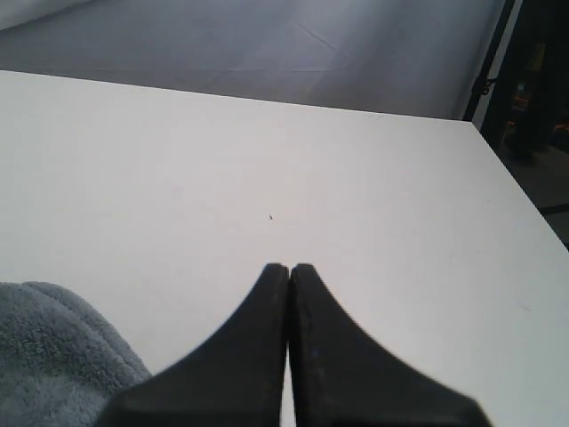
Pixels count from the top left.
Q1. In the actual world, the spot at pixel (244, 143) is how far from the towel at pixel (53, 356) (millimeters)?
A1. 374 millimeters

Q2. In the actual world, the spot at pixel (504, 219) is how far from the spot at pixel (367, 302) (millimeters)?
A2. 225 millimeters

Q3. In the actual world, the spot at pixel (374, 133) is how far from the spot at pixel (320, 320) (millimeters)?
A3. 566 millimeters

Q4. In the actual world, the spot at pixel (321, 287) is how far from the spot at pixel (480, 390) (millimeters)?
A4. 264 millimeters

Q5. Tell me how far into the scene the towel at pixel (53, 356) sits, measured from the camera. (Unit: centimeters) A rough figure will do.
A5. 21 centimeters

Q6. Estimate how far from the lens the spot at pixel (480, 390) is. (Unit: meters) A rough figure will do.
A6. 0.30 meters

